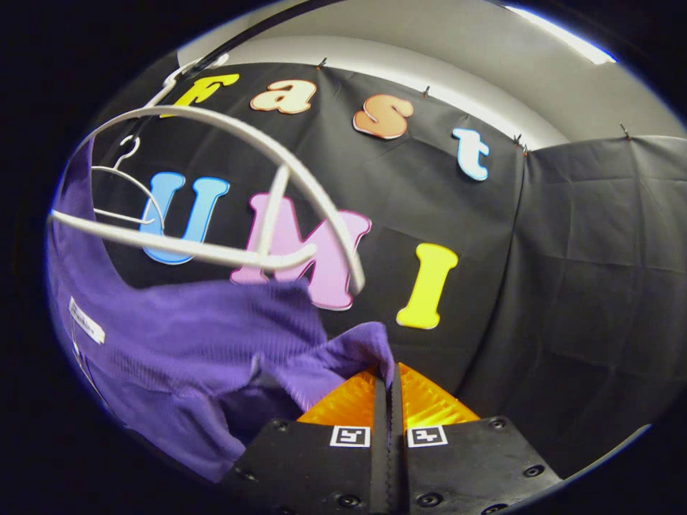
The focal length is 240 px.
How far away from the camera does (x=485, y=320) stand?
0.73 meters

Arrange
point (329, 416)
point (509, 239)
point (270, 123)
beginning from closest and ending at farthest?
point (329, 416) < point (270, 123) < point (509, 239)

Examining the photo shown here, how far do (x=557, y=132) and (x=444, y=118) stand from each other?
2080mm

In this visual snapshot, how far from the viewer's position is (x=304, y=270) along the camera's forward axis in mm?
604

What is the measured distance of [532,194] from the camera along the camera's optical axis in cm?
74.8

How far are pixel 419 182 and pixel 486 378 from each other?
88.9 centimetres

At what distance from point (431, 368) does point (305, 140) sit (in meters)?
0.95

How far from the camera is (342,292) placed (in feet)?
2.03

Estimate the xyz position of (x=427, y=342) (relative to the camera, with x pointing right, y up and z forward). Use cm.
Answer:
(27.0, -32.3, 67.7)

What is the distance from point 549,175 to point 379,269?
3.103 feet

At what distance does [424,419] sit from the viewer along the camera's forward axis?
0.221 ft

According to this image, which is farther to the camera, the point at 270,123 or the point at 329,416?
the point at 270,123

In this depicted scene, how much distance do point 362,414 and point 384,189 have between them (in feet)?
2.19

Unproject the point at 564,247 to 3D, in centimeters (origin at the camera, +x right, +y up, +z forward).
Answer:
(81.9, 5.1, 56.5)

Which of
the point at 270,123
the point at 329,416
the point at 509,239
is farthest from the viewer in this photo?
the point at 509,239

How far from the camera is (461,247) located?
2.318ft

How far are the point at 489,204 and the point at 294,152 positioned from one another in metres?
0.73

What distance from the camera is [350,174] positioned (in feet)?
2.10

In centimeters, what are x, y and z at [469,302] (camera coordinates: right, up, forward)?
(44.5, -18.3, 71.3)

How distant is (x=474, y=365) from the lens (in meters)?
0.71

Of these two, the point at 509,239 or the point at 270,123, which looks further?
the point at 509,239

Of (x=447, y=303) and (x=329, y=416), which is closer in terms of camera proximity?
(x=329, y=416)

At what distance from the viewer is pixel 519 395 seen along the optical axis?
51.7 centimetres
